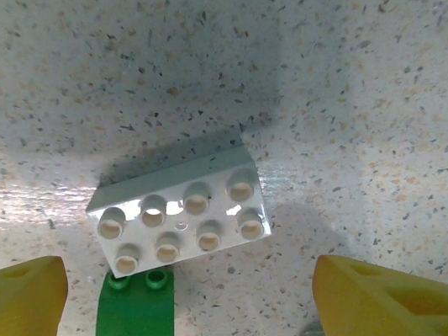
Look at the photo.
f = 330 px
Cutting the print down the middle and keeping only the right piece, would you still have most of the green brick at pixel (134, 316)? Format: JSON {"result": "no"}
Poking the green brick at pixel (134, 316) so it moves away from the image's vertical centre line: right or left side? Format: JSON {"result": "right"}
